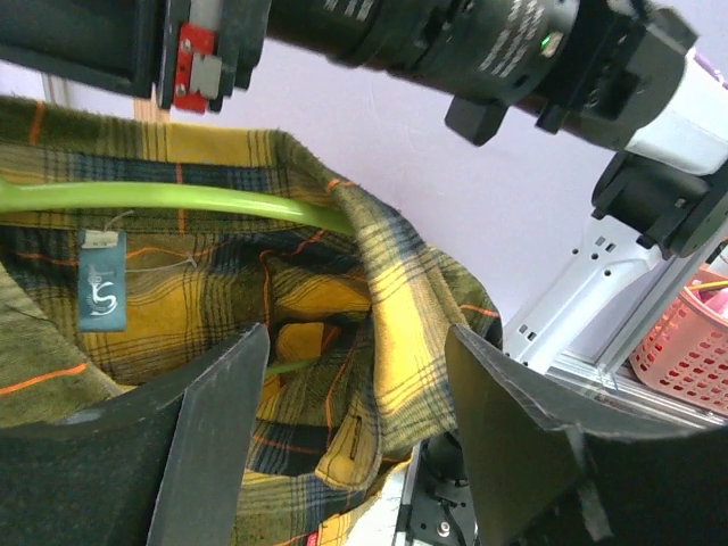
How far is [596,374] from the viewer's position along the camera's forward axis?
0.741 metres

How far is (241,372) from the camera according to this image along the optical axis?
4.69 inches

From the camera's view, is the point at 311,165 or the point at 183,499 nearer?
the point at 183,499

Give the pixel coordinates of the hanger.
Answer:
(171,200)

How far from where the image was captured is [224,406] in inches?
4.09

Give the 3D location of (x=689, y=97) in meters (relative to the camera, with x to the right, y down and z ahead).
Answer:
(0.189, -0.107, 0.256)

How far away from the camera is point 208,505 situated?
0.095 meters

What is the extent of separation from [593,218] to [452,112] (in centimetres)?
26.4

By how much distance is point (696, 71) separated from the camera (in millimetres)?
248

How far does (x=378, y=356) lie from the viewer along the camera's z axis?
0.559ft

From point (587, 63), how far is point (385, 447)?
167mm

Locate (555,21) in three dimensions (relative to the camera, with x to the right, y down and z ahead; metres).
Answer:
(0.064, -0.087, 0.148)

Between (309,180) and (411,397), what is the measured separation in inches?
3.73

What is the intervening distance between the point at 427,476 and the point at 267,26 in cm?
48.7

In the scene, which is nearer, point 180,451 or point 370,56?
point 180,451

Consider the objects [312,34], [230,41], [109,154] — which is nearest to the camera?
[230,41]

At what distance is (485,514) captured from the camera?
107 mm

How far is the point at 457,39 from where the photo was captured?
0.139 m
